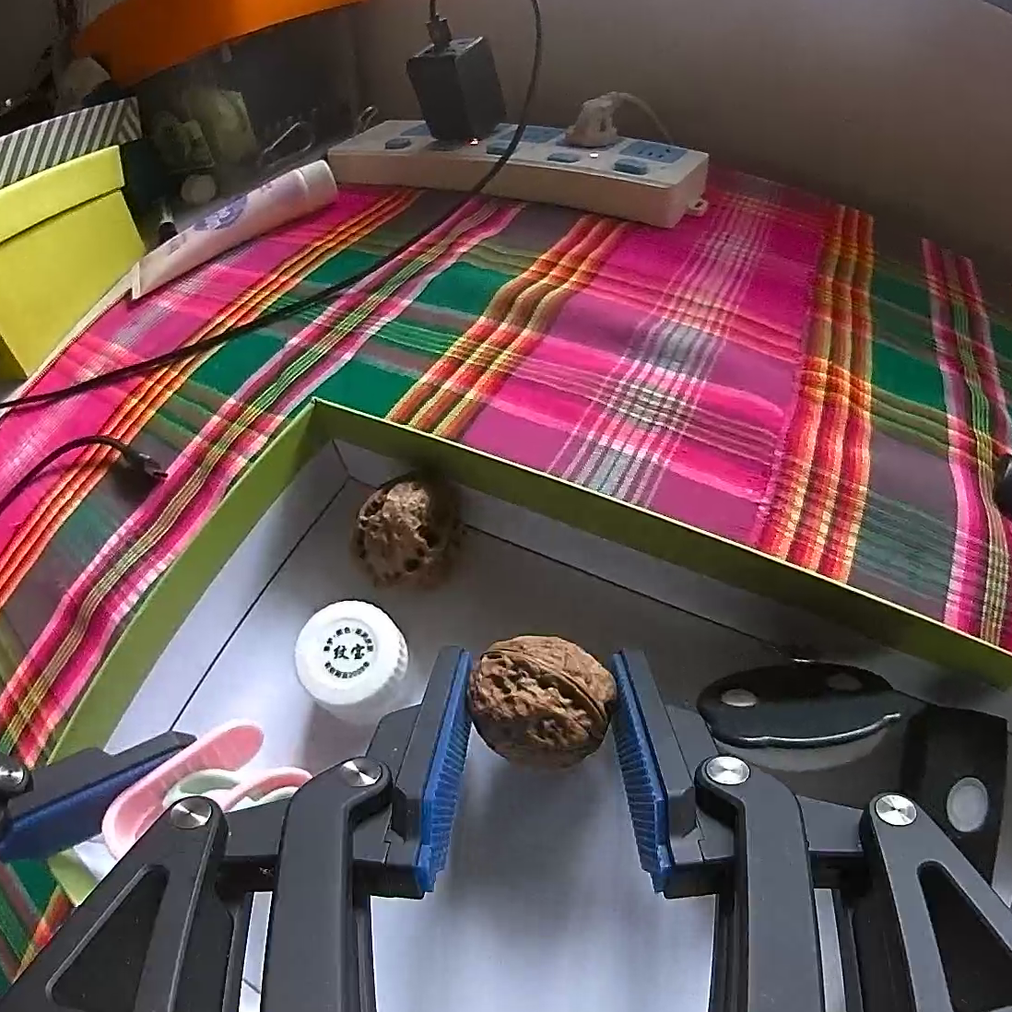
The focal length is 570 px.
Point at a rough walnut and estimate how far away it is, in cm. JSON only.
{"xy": [405, 531], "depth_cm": 13.2}
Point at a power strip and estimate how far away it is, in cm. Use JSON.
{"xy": [530, 167], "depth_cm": 27.3}
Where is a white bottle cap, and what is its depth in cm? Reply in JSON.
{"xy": [352, 657], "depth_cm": 12.2}
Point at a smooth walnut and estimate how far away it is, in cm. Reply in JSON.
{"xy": [541, 699], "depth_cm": 10.2}
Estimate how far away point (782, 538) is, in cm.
15.5
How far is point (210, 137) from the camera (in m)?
0.32
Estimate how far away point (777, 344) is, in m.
0.21
